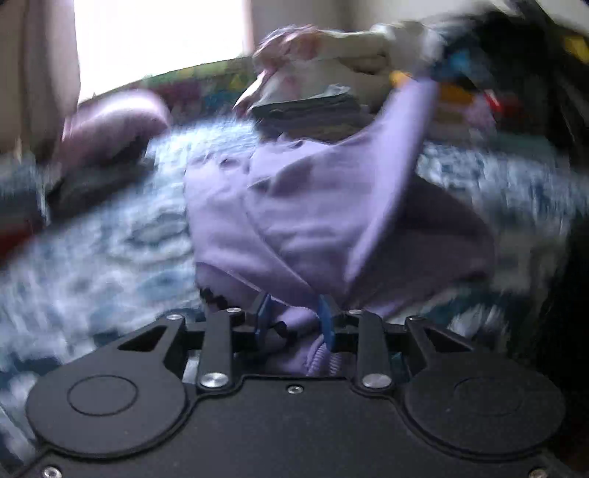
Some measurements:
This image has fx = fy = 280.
camera range to the surface at [122, 45]:
46.9in.
relative depth the surface at [194, 49] wrt the surface at [186, 157]:
32.7in.
the surface at [499, 298] observed depth:
5.9in.
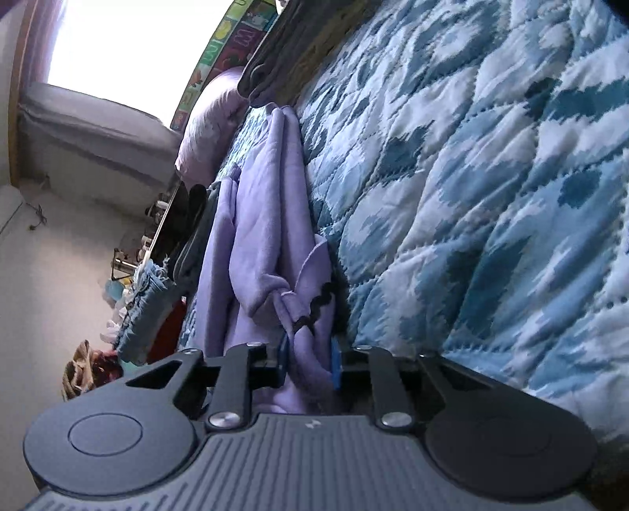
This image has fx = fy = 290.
camera range to the surface at [528, 311]:
2.6in.
relative depth the surface at [315, 160] wrt the surface at [336, 168]:
1.7in.
the surface at [172, 313] observed depth:
24.8in.
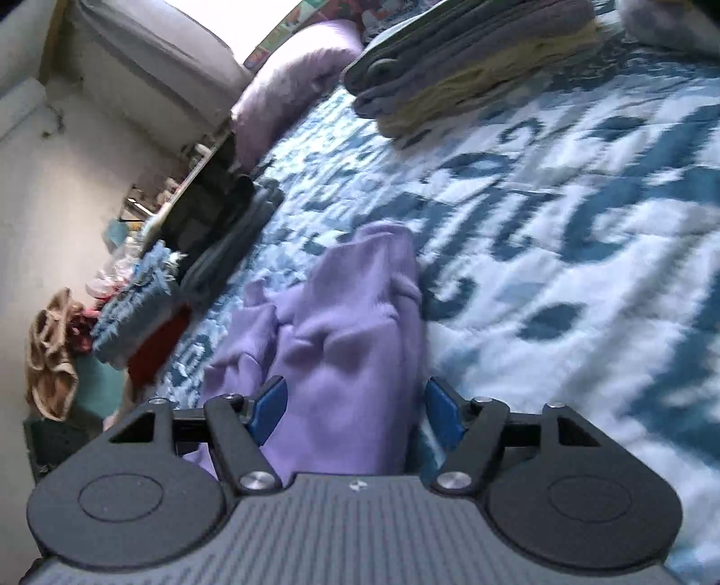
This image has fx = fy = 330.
camera range to the surface at [551, 351]:
4.7in.
relative depth the surface at [99, 120] wrt the surface at [318, 92]:
19.1in.
the surface at [520, 438] observed depth:
3.0in.
